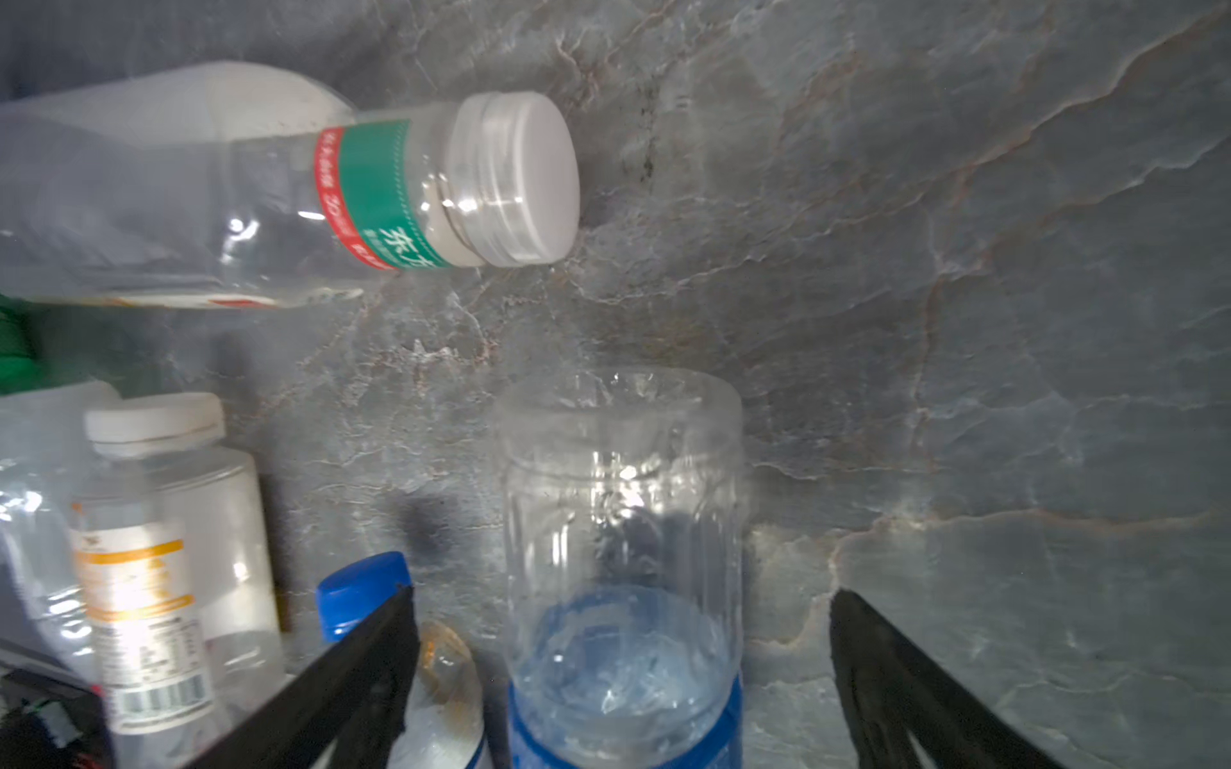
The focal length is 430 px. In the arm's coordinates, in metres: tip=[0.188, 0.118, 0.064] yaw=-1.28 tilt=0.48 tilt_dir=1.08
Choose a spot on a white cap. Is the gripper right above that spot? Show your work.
White cap: pixel (510, 164)
Spot straight below the gripper: (673, 509)
Offset right in the image: about -0.032 m
Offset up in the image: about 0.095 m
Image right, in the arm's axes = (cos(yaw), sin(yaw)) = (cos(-1.28), sin(-1.28)) = (0.287, -0.958)
Image up, in the arm's axes = (-sin(yaw), cos(yaw)) = (0.958, 0.287)
Move = offset right * image right + offset up * image up = -0.032 * (0.287, -0.958) + 0.095 * (0.958, 0.287) = (0.082, 0.058) m
Goal = tip + move = (0.188, 0.118) + (0.082, 0.058) = (0.270, 0.176) m
Length of the move = sqrt(0.082^2 + 0.058^2) = 0.100 m
Lined up (within 0.02 m)? 0.100 >= 0.02, so no
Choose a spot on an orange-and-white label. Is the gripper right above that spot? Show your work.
Orange-and-white label: pixel (147, 636)
Spot straight below the gripper: (673, 509)
Offset right in the image: about -0.214 m
Offset up in the image: about -0.065 m
Image right, in the arm's axes = (cos(yaw), sin(yaw)) = (cos(-1.28), sin(-1.28)) = (0.287, -0.958)
Image up, in the arm's axes = (-sin(yaw), cos(yaw)) = (0.958, 0.287)
Move = offset right * image right + offset up * image up = -0.214 * (0.287, -0.958) + (-0.065) * (0.958, 0.287) = (-0.124, 0.186) m
Goal = tip + move = (0.188, 0.118) + (-0.124, 0.186) = (0.064, 0.304) m
Length of the move = sqrt((-0.124)^2 + 0.186^2) = 0.224 m
Lined up (within 0.02 m)? 0.224 >= 0.02, so no
